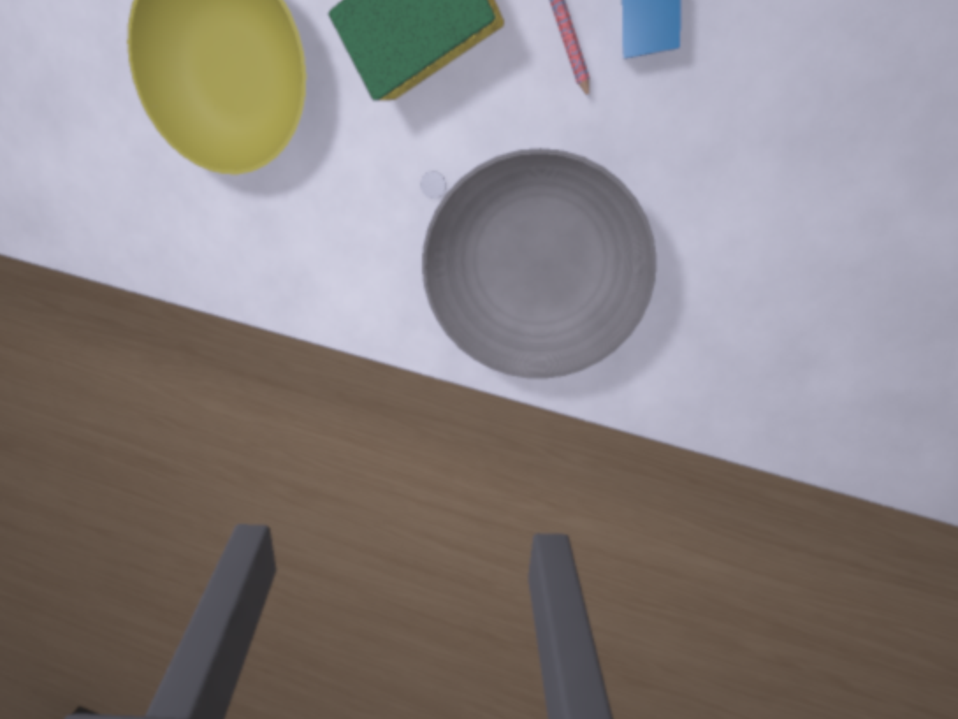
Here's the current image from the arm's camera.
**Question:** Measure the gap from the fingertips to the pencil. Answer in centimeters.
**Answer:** 33.7

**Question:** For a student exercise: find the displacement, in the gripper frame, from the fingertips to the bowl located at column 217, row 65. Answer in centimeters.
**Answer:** 15.7 left / 10.4 up / 36.5 forward

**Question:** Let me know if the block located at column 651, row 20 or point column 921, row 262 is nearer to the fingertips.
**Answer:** block located at column 651, row 20

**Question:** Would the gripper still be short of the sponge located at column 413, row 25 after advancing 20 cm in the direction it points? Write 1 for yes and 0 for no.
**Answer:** 1

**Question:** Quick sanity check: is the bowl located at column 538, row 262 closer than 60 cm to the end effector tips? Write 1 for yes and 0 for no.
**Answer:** 1

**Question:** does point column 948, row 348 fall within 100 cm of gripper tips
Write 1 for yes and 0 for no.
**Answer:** 1

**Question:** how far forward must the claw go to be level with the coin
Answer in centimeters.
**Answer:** 32.7

